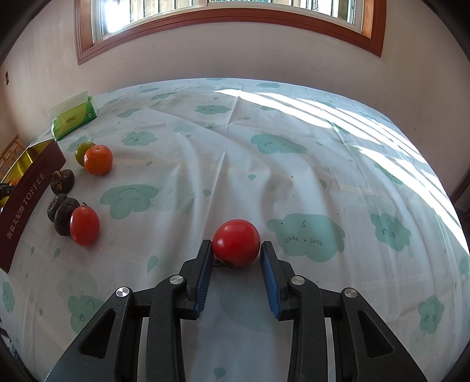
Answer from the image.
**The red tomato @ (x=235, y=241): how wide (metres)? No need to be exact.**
0.03 m

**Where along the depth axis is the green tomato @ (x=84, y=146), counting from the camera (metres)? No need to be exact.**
0.17 m

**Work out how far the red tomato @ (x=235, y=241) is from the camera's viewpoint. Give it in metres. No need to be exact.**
0.10 m

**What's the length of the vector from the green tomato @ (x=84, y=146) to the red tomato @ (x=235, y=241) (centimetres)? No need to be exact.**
24 cm

